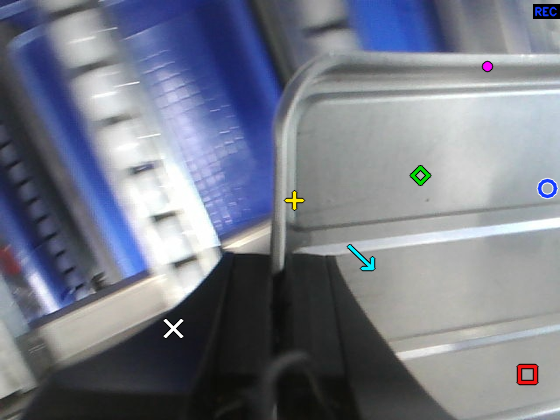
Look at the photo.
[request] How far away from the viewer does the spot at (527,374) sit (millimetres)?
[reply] Maybe 180 mm.
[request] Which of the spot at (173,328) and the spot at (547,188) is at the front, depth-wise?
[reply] That would be the spot at (173,328).
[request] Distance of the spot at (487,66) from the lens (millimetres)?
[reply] Roughly 132 mm.
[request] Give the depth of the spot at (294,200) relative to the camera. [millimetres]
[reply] That's 134 mm.
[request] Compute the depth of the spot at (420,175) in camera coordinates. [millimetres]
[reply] 145 mm.
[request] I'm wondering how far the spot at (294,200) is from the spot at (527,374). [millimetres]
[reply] Approximately 132 mm.
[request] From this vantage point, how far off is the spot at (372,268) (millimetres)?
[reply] The camera is 153 mm from the spot at (372,268).
